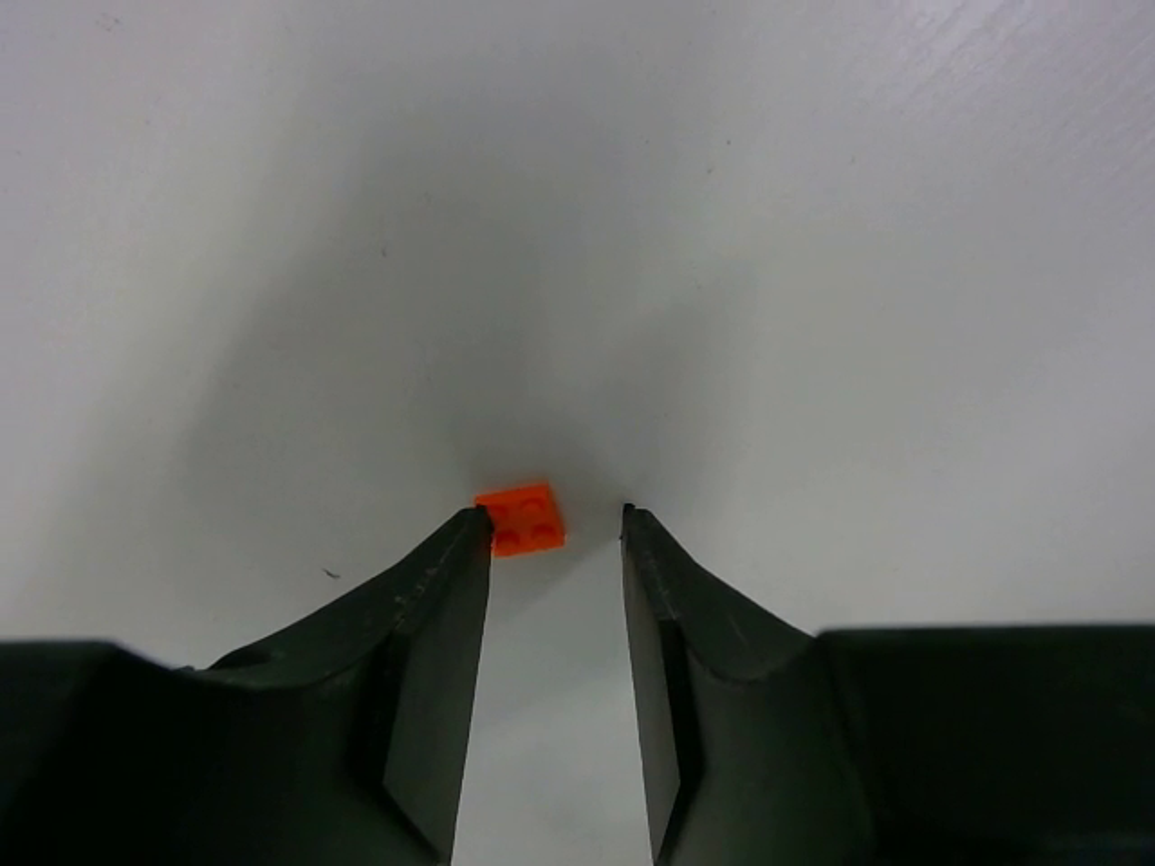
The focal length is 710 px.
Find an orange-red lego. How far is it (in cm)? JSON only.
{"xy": [527, 518], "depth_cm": 14.8}
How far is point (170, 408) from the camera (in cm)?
13.4
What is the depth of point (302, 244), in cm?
11.5
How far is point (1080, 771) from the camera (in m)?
0.030
